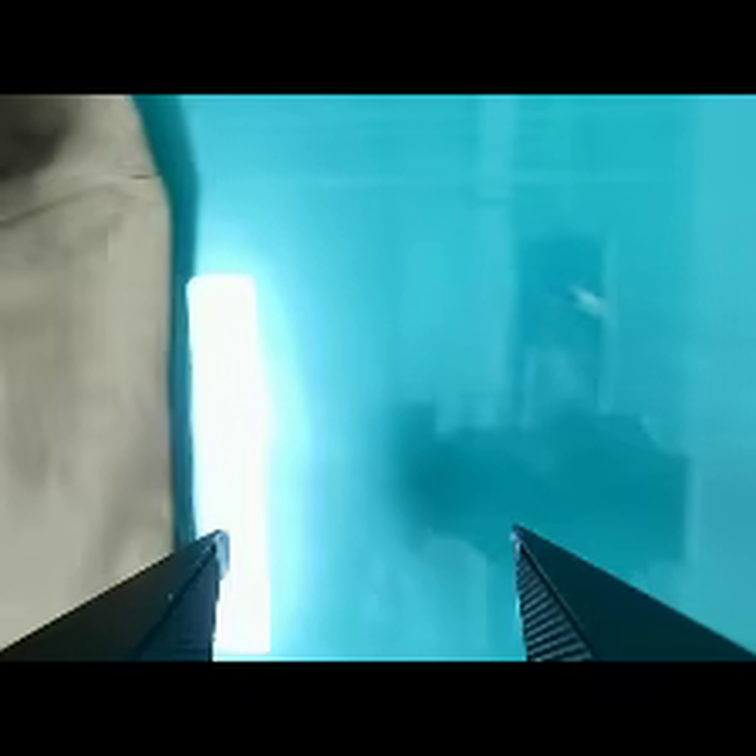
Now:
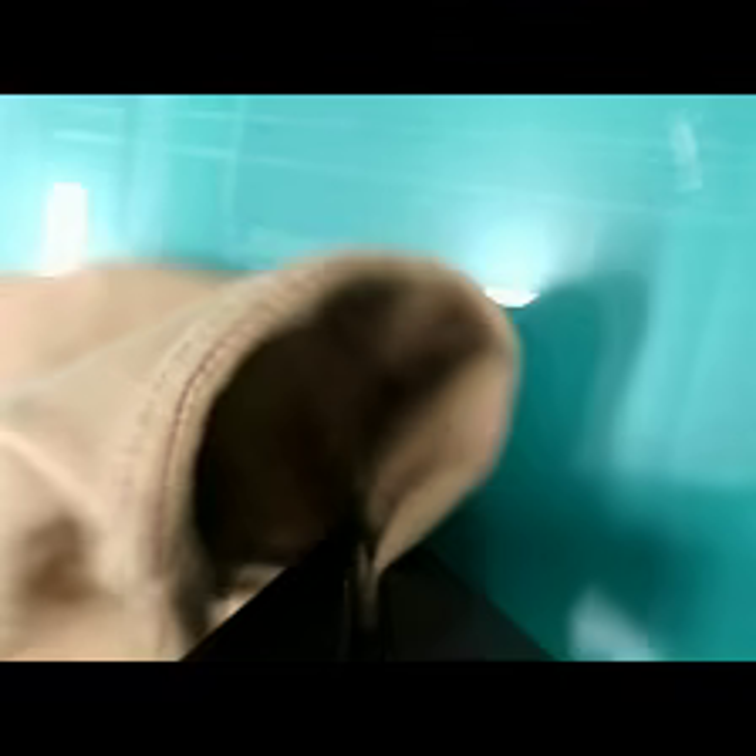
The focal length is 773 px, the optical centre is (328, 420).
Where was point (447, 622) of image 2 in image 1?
on the gripper
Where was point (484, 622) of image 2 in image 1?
on the gripper
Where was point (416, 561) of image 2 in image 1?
on the gripper
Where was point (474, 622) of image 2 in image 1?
on the gripper
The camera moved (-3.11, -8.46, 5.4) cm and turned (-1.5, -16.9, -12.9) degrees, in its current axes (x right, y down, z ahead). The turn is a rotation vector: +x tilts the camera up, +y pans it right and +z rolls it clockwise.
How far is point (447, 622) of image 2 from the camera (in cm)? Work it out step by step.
In image 1: it moves with the camera, so can't triangulate
Estimated depth ≈ 11.4 cm
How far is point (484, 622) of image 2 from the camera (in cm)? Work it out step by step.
In image 1: it moves with the camera, so can't triangulate
Estimated depth ≈ 11.4 cm
